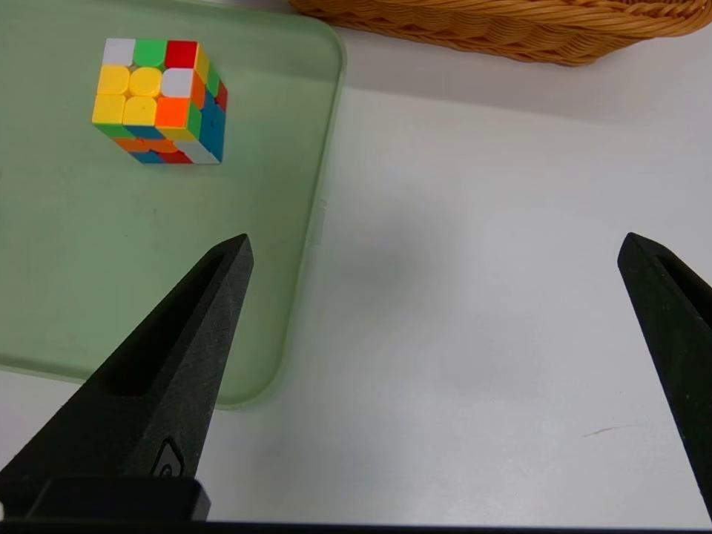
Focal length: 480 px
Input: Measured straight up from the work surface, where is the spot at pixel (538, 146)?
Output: Its height is 0.0 centimetres.
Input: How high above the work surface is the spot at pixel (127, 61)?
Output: Its height is 5.9 centimetres.
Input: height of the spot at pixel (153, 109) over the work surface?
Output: Its height is 5.9 centimetres.
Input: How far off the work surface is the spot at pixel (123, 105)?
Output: It's 5.9 centimetres up.
